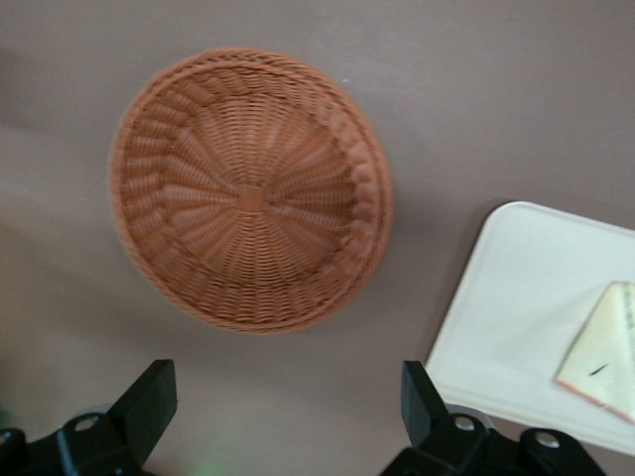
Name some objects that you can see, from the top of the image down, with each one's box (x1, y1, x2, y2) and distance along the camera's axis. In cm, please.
brown wicker basket: [110, 49, 393, 333], 42.7 cm
white plastic tray: [427, 202, 635, 455], 43.2 cm

